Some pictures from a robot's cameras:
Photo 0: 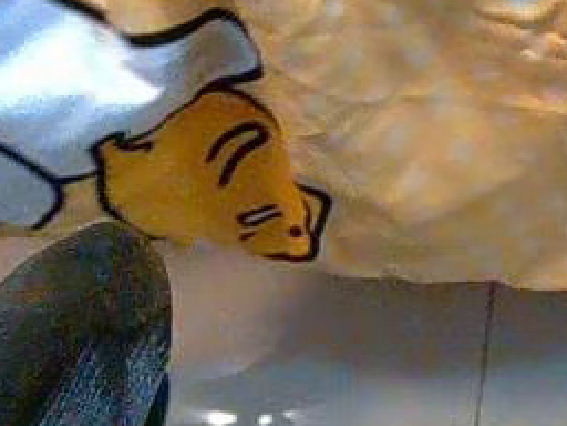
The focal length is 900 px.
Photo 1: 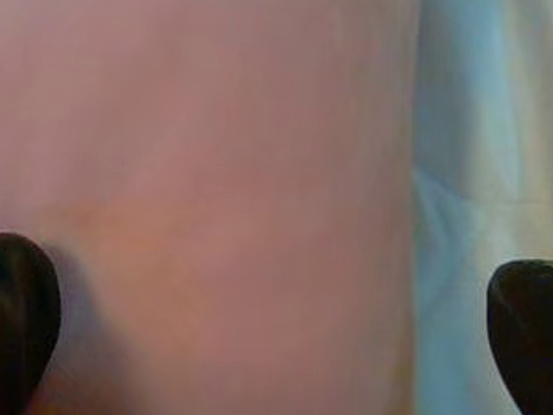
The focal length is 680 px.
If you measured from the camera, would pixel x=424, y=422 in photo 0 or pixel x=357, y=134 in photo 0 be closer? pixel x=357, y=134 in photo 0
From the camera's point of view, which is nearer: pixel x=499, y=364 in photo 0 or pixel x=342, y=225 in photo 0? pixel x=342, y=225 in photo 0
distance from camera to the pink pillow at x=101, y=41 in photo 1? approximately 107 millimeters
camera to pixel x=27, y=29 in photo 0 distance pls approximately 343 millimeters
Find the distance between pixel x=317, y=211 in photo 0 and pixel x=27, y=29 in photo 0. approximately 151 millimeters
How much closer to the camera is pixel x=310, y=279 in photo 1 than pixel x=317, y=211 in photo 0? 307 millimeters
